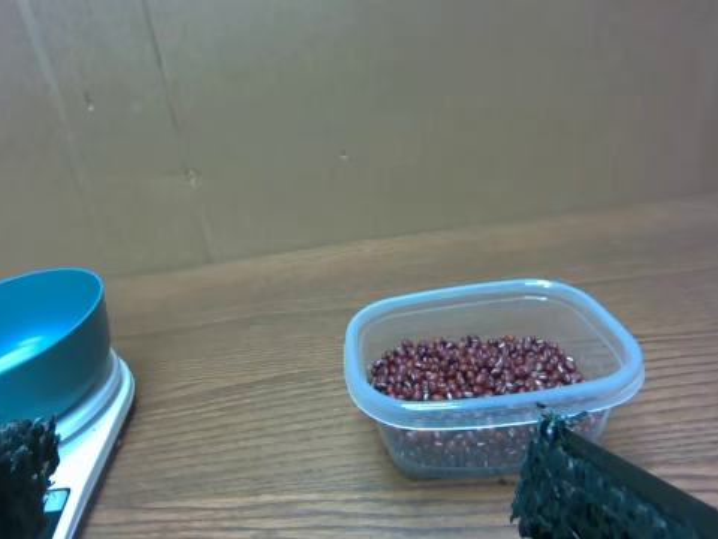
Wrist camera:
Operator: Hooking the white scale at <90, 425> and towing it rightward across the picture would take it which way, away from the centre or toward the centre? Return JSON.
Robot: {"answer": "toward the centre"}
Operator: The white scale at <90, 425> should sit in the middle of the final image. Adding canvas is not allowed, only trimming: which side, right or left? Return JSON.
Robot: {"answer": "right"}
